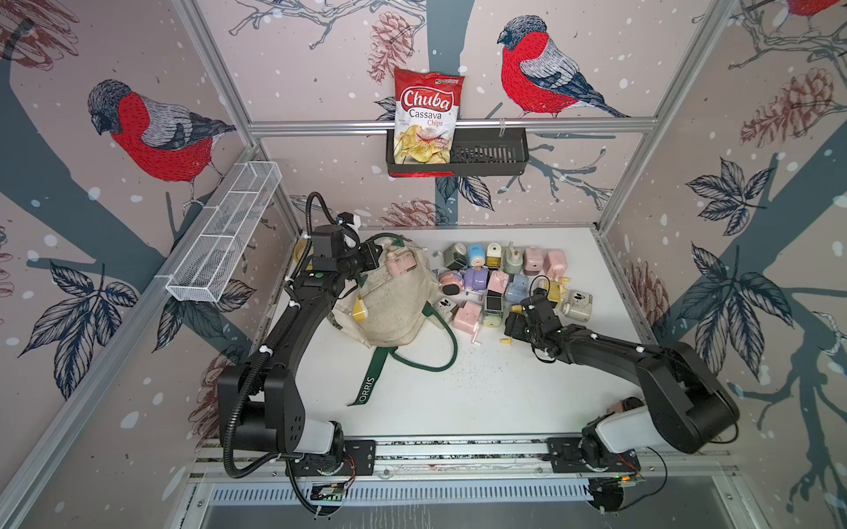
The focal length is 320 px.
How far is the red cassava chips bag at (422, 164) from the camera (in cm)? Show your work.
Actual size ≈ 15.8 cm
Edges: (394, 164), (449, 164)
Size in the image = 449 − 394 = 55 px
Depth = focal length × actual size / size in the image = 320 × 15.8 / 55 = 91.9 cm
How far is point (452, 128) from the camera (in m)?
0.879
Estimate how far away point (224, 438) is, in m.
0.428
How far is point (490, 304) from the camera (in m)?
0.965
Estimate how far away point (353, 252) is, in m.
0.728
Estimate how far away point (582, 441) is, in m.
0.673
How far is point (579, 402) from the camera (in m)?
0.834
